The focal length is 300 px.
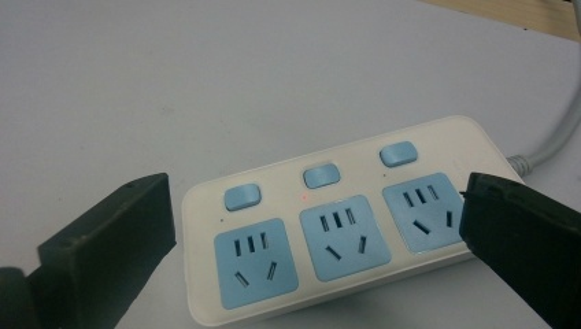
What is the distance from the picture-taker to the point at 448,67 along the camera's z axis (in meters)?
0.225

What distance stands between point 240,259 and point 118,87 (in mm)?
201

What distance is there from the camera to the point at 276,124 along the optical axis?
0.213 m

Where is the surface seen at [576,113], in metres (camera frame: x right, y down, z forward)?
(0.182, -0.032, 0.188)

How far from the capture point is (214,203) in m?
0.152

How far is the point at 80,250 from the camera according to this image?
0.188 ft

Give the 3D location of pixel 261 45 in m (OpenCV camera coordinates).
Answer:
(-0.025, -0.104, 0.261)

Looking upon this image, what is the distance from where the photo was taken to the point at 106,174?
0.204m

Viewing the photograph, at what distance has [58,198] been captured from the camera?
0.648 ft

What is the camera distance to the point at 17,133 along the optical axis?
233mm

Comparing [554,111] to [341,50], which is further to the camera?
[341,50]

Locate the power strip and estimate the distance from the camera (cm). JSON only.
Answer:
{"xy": [343, 226], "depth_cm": 13.9}

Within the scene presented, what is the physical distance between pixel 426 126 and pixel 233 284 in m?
0.128

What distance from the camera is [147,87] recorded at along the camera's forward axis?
0.813ft

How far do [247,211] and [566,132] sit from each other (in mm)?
193

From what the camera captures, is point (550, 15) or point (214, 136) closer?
point (214, 136)

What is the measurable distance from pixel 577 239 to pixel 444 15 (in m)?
0.258

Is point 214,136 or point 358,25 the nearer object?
point 214,136

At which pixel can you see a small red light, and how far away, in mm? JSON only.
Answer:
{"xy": [303, 198], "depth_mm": 148}
